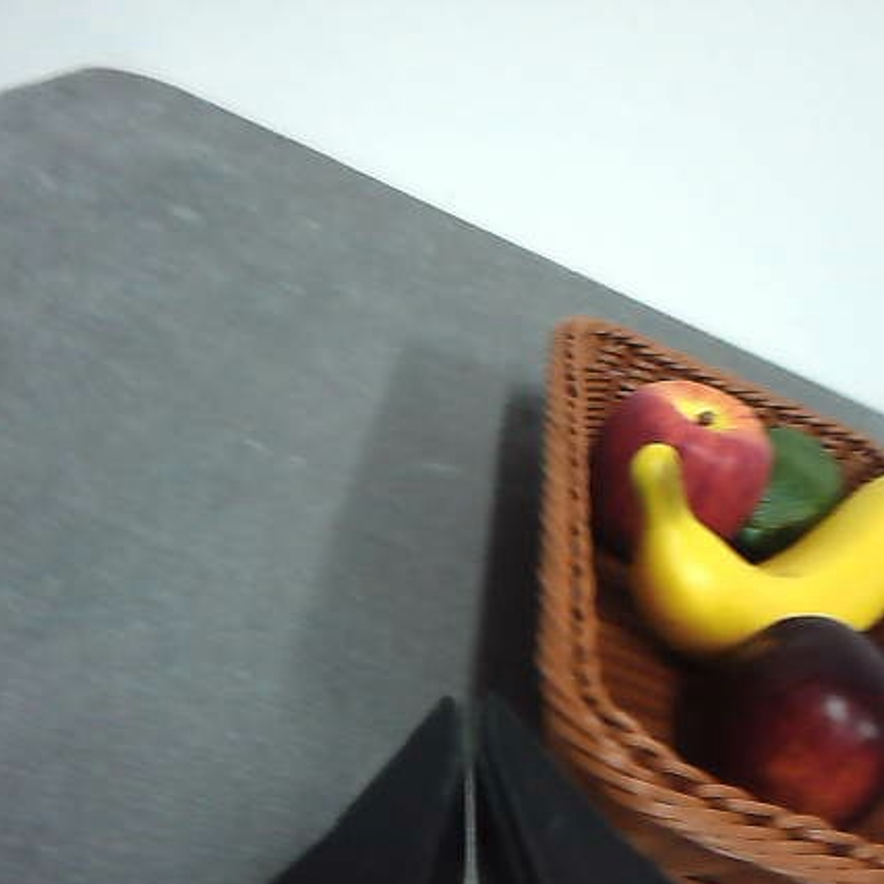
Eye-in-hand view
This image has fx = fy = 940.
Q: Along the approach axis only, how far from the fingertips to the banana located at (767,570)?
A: Roughly 8.5 in ahead of the tips.
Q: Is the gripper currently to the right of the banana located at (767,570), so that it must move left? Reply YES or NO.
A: NO.
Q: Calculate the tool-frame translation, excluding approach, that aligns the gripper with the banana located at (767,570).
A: Move 4.3 in right and 3.1 in down.
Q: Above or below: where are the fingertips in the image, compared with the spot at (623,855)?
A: In the image, the fingertips are above the spot at (623,855).
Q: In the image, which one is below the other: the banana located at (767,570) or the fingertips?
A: In the image, the fingertips are below the banana located at (767,570).
